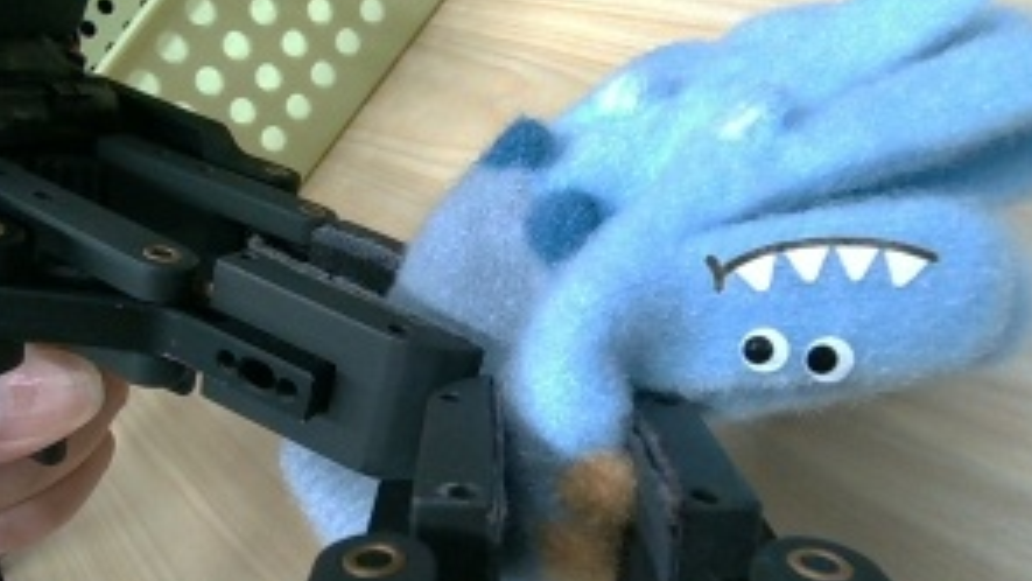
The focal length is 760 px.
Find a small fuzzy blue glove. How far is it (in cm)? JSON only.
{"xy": [718, 243], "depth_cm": 8.4}
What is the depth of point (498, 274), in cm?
10.5
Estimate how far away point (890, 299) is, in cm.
7.7
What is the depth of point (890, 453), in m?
0.15
